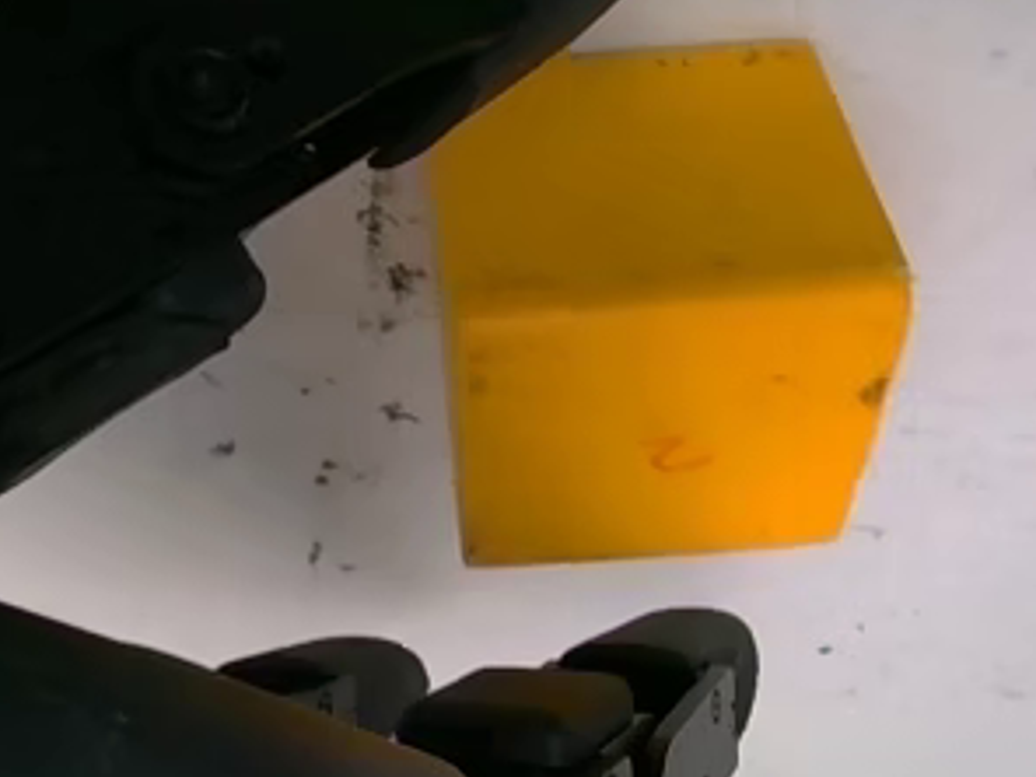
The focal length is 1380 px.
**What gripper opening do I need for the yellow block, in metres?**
Approximately 0.050 m.

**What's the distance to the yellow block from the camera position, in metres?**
Approximately 0.148 m.

